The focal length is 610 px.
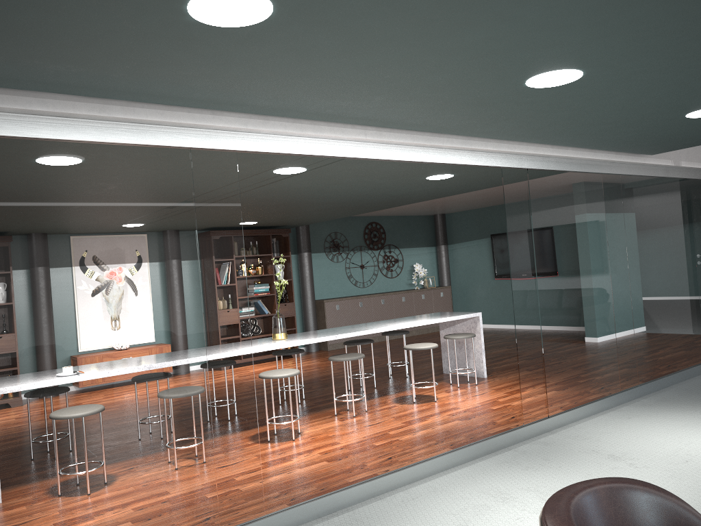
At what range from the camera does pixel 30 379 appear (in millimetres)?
2373

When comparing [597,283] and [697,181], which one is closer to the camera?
[597,283]

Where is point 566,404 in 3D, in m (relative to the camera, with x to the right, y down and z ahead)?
(1.59, 1.04, 4.48)

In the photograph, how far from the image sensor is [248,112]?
2872 millimetres

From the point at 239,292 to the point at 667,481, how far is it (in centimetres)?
245

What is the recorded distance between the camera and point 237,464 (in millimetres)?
2886

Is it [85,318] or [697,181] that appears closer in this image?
[85,318]

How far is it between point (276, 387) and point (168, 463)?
13.9 ft

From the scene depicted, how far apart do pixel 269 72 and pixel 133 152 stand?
2.49 ft

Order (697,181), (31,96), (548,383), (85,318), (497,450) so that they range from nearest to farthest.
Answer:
(31,96)
(85,318)
(497,450)
(548,383)
(697,181)

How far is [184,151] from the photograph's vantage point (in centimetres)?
281

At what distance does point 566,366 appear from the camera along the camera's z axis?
4.51 m

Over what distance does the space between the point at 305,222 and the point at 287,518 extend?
6.33 m

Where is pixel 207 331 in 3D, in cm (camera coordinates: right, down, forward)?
(-67, 32, 284)

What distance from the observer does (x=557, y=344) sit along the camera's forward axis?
446 centimetres

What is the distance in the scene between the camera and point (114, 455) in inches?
100

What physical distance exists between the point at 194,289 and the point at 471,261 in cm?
921

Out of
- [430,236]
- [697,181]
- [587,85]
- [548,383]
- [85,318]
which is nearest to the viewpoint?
[85,318]

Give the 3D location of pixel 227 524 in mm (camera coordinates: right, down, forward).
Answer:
(-575, 1221, 2839)

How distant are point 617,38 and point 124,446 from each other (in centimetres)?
256

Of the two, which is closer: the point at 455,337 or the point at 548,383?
the point at 548,383

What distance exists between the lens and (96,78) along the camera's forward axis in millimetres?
2247

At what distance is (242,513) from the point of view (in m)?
2.89
